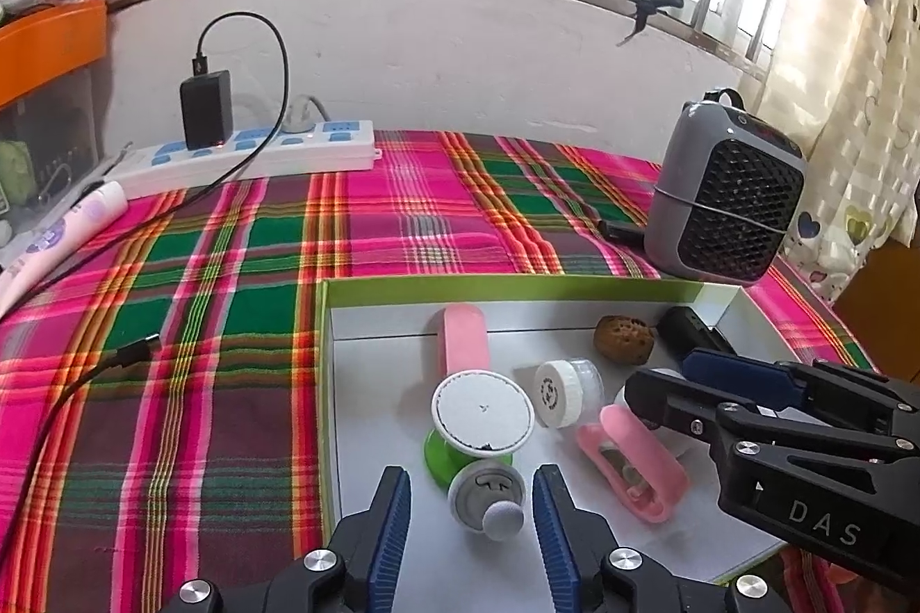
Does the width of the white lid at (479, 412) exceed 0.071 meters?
No.
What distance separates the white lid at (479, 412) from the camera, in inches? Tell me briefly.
The estimated depth of the white lid at (479, 412) from the camera is 5.4 inches.
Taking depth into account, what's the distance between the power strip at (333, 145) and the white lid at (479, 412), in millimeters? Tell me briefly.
distance from the power strip at (333, 145) to the white lid at (479, 412) is roughly 280 millimeters
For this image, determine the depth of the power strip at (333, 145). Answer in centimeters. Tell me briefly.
Looking through the camera, the power strip at (333, 145) is about 30.2 centimeters away.
